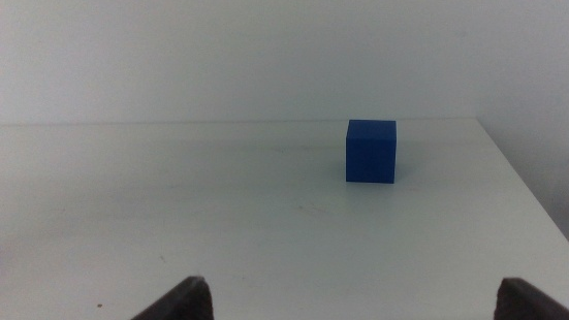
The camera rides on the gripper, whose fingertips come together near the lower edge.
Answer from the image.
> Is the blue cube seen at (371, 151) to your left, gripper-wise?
No.
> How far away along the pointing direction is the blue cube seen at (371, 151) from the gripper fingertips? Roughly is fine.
Approx. 35 cm.
